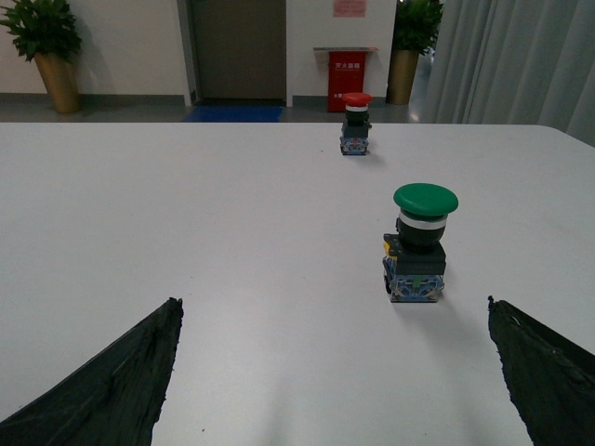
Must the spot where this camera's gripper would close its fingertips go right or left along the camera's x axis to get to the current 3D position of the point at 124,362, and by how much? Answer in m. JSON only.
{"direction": "left", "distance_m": 0.042}

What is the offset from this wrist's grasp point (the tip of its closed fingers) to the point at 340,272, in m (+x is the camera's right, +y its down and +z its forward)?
(0.025, 0.012, 0.182)

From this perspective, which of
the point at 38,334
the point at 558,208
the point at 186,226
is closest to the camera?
the point at 38,334

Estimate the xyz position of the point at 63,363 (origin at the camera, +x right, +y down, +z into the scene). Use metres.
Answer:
(-0.135, 0.079, 0.211)

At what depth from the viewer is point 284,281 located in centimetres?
27.4

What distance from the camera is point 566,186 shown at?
0.421m

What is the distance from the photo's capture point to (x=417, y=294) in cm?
24.6

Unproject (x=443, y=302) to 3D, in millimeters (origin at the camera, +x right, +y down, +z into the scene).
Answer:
(101, 52, 254)

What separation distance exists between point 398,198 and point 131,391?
181mm

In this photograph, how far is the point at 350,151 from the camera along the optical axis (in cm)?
49.4

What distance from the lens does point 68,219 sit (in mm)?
351

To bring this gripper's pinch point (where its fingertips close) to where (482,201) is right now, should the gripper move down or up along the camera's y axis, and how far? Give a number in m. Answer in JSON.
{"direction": "up", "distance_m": 0.050}

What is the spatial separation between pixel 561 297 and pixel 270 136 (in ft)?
1.390

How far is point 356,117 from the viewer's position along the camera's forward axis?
472 mm

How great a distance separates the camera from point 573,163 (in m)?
0.481

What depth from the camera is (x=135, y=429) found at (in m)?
0.079

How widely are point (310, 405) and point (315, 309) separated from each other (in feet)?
0.228

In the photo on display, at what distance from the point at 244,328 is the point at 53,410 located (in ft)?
0.581

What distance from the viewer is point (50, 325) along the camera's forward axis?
0.774 ft

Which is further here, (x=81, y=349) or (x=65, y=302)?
(x=65, y=302)

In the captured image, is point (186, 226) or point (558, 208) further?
point (558, 208)

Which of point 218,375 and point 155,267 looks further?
point 155,267

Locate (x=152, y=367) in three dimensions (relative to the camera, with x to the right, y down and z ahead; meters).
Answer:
(-0.033, 0.032, 0.083)

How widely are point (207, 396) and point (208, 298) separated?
0.252ft

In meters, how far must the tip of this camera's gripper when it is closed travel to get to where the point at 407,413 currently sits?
0.121

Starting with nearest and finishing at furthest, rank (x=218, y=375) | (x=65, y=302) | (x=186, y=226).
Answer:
(x=218, y=375), (x=65, y=302), (x=186, y=226)

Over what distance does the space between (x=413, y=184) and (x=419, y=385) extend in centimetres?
11.8
